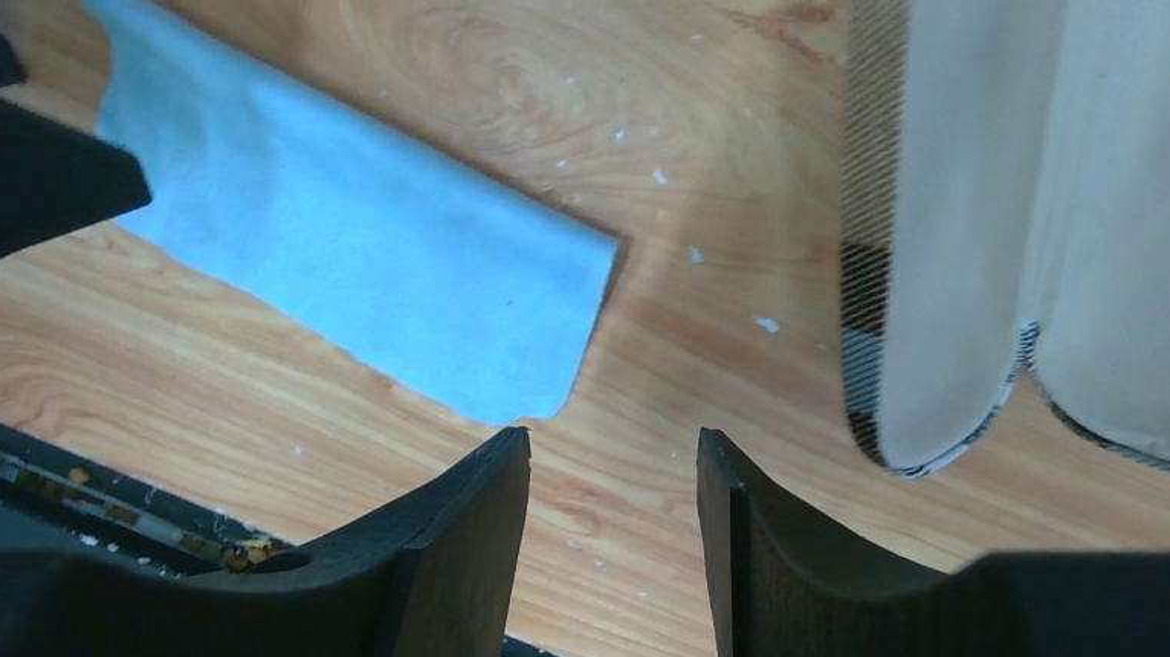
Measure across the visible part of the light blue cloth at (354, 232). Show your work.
True span ≈ 14.3 cm
Edge pixels: (103, 104), (584, 350)
Apparent span = sqrt((584 - 103)^2 + (350 - 104)^2) = 540 px
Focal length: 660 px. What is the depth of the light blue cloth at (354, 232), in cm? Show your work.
Depth = focal length * true span / apparent span = 660 * 14.3 / 540 = 17.5 cm
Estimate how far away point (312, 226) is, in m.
0.176
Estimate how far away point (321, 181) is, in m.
0.169
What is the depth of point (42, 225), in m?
0.132
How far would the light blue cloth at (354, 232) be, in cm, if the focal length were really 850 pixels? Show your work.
Depth = focal length * true span / apparent span = 850 * 14.3 / 540 = 22.5 cm
